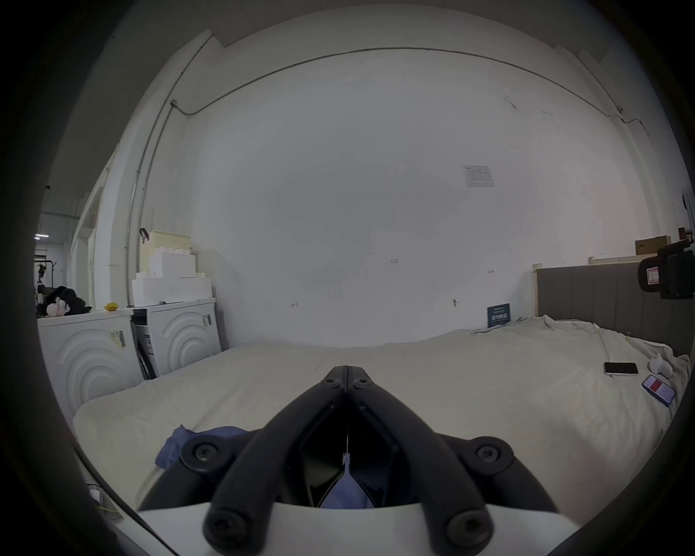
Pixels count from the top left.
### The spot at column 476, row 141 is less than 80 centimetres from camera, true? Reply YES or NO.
NO.

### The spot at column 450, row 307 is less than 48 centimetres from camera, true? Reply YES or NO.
NO.

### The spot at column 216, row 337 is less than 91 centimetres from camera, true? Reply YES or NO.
NO.

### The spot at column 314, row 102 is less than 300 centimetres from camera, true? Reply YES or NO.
YES.

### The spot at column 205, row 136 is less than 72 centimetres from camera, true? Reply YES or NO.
NO.

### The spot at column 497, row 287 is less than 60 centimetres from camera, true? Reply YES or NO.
NO.

